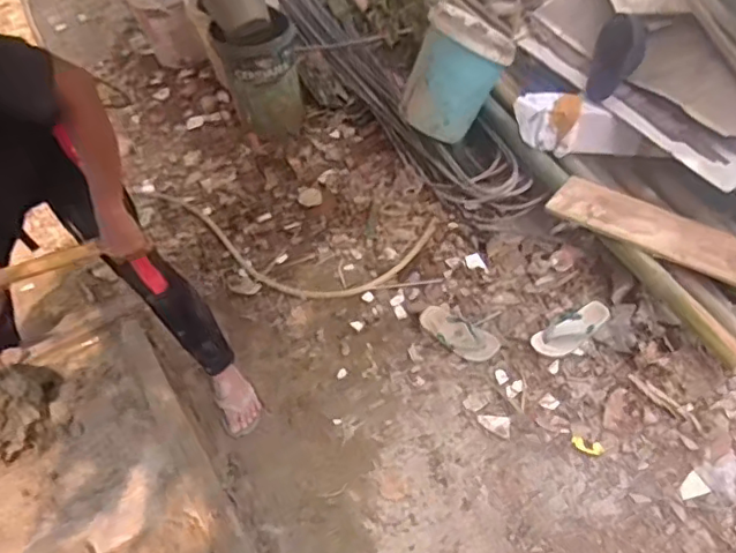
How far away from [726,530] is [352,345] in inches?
44.42

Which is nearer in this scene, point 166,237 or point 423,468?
point 423,468

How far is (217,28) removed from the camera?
100.20 inches

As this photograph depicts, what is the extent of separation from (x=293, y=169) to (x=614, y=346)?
4.530 feet

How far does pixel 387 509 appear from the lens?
156.8cm

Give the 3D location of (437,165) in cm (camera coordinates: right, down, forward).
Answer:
(25.3, -37.7, 232.9)

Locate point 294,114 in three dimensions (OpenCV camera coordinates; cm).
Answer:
(-26.7, -60.5, 266.3)

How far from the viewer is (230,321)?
2085mm

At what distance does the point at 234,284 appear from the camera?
7.156ft

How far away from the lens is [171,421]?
1.746 meters

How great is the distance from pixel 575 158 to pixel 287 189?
3.353ft

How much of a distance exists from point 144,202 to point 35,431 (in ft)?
3.388

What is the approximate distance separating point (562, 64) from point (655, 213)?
2.286 ft

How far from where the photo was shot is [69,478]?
166.8cm

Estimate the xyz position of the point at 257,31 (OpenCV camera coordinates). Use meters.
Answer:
(-0.377, -0.856, 2.535)

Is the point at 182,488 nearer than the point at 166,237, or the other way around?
the point at 182,488

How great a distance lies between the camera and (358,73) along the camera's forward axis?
9.180ft

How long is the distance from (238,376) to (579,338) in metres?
0.969

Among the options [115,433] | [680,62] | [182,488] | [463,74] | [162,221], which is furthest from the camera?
[162,221]

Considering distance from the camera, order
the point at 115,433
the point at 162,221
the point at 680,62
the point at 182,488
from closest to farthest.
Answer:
the point at 182,488 → the point at 115,433 → the point at 680,62 → the point at 162,221

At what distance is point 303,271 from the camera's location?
218.5 centimetres

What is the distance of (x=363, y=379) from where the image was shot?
6.134ft

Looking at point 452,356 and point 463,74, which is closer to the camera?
point 452,356
